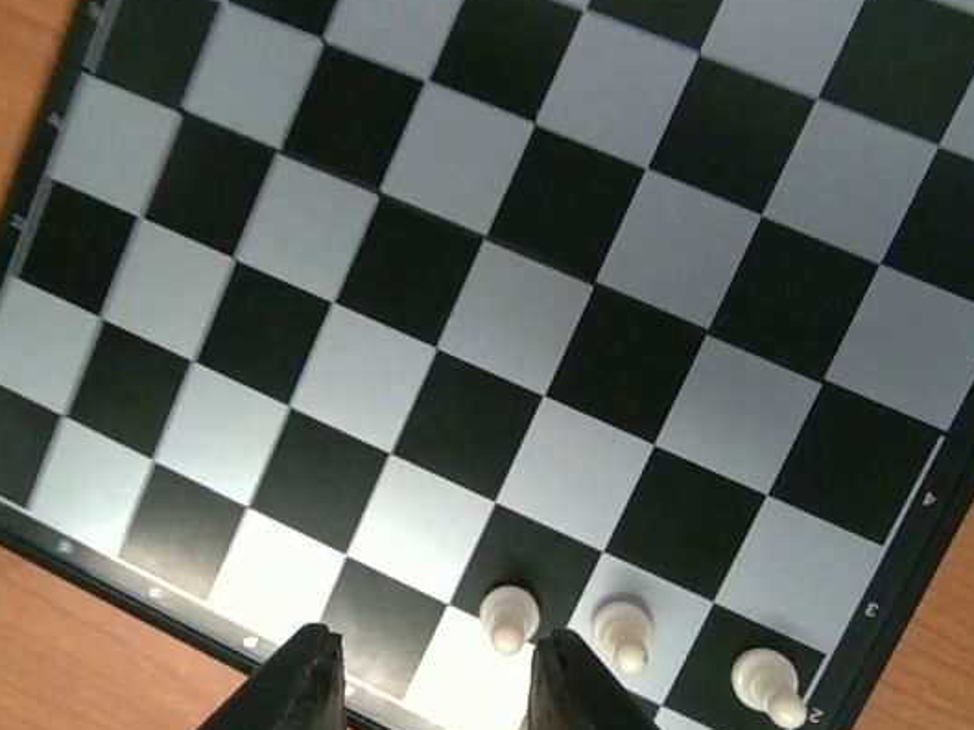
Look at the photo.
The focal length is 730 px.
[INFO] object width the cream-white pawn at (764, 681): 1.5 centimetres.
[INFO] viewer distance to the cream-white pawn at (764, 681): 18.1 centimetres.
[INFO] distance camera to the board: 19.7 centimetres.
